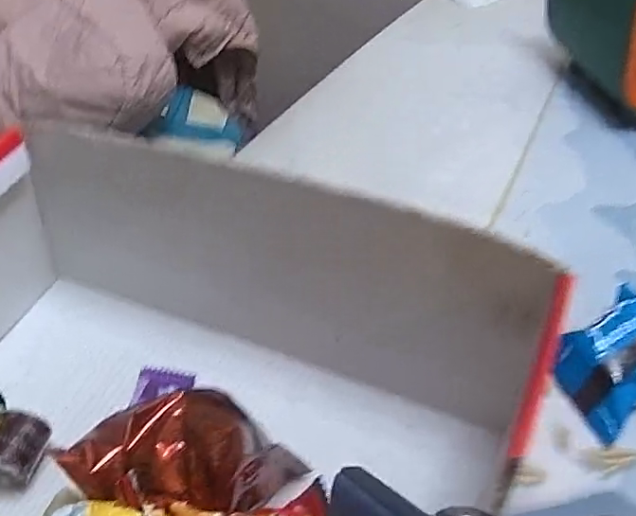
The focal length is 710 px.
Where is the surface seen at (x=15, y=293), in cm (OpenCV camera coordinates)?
(-16.7, 1.9, 36.6)

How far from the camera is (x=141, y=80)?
0.87 meters

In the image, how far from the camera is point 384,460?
1.049 feet

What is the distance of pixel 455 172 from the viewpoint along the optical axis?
1.643 ft

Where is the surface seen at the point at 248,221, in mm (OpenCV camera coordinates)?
(-31, -17, 321)

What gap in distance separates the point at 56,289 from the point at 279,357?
14.2 centimetres

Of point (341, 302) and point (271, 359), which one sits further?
point (271, 359)

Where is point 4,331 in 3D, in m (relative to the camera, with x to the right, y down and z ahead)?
(-0.175, 0.041, 0.366)

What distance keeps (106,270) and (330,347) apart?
0.442ft

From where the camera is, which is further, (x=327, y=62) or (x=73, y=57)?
(x=327, y=62)

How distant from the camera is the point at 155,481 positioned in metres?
0.25

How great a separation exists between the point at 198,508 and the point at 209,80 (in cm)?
97.8

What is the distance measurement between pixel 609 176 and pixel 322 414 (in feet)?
1.02

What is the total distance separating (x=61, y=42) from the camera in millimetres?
860

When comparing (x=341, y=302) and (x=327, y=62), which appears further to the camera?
(x=327, y=62)

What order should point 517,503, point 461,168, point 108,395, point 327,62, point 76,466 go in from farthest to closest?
point 327,62, point 461,168, point 108,395, point 517,503, point 76,466

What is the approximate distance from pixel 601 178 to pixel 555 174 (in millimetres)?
38

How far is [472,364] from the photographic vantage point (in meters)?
0.31

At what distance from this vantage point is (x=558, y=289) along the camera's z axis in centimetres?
25.8

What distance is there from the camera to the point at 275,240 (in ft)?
1.05

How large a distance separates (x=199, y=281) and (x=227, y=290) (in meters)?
0.02

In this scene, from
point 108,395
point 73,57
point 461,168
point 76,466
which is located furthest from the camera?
point 73,57

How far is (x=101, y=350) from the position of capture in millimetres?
364
